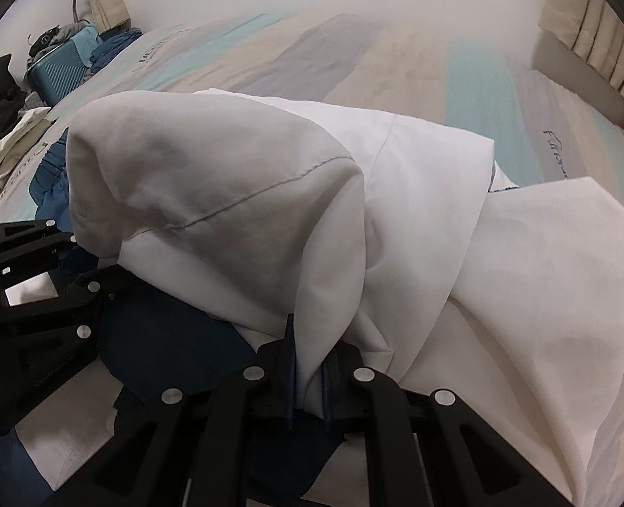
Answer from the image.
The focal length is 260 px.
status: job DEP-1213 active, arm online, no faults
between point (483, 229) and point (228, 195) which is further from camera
point (483, 229)
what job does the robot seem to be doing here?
It seems to be picking up or sorting clothes on a bed.
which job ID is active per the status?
Job DEP-1213
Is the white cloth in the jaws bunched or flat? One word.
Bunched
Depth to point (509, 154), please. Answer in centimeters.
21.1
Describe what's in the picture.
Black gripper jaws are pinching a piece of white fabric over a pile of white and dark blue clothes on a bed with a striped sheet.
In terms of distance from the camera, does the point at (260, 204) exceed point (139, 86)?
Nope.
